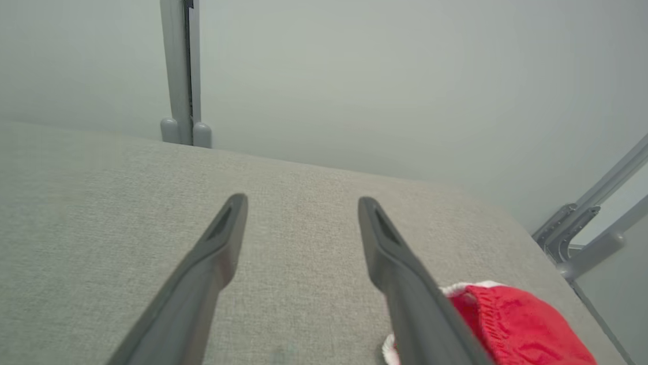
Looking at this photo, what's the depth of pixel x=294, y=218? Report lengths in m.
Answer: The camera sees pixel x=294, y=218 at a depth of 0.297m.
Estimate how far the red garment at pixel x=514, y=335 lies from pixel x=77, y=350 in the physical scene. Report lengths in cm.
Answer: Measured in 3D, the distance from pixel x=77, y=350 to the red garment at pixel x=514, y=335 is 29.0cm.
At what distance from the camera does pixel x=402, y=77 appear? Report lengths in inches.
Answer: In this image, the depth of pixel x=402, y=77 is roughly 22.2in.
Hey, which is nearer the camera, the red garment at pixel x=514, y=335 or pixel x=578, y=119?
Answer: The nearer to the camera, of the red garment at pixel x=514, y=335 and pixel x=578, y=119, is the red garment at pixel x=514, y=335.
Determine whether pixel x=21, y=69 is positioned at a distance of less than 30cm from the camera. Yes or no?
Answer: no
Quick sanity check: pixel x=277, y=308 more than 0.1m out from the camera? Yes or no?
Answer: yes
